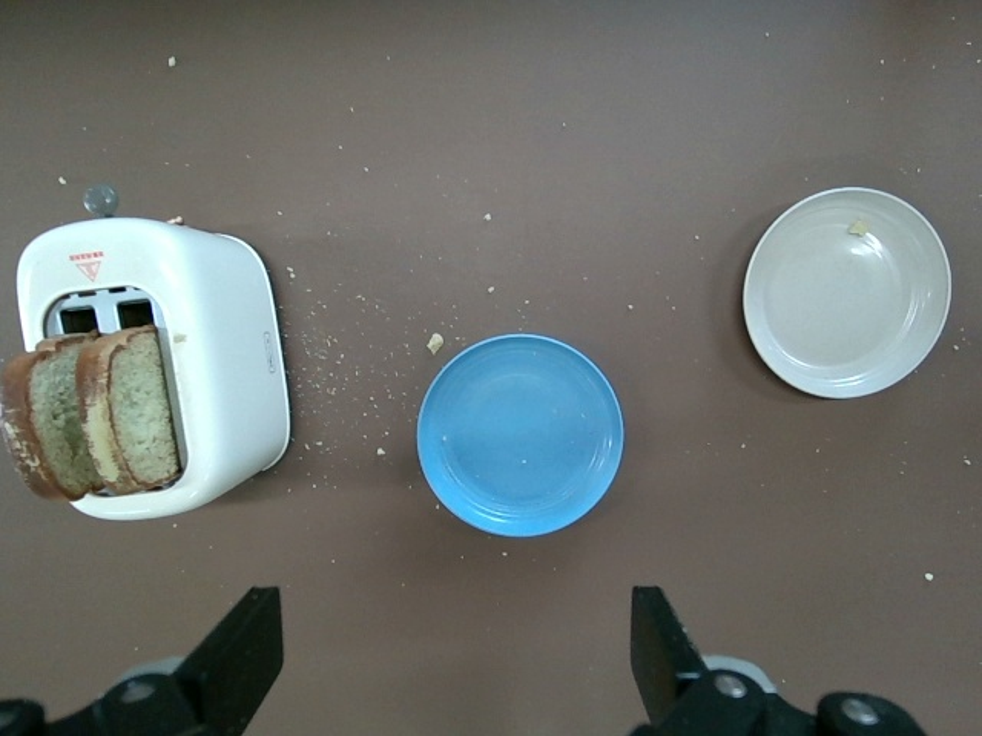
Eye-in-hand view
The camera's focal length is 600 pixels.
Relative to the end effector, the bread seen at <39, 399> falls on the left.
Lining up the fingers on the toaster means moving them 26.3 cm left and 11.0 cm up.
The left/right gap between the gripper fingers and the blue plate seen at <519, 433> measures 3.2 cm right.
The blue plate lies ahead of the gripper tips, along the gripper axis, by 42.3 cm.
The toaster lies ahead of the gripper tips, along the gripper axis, by 26.3 cm.
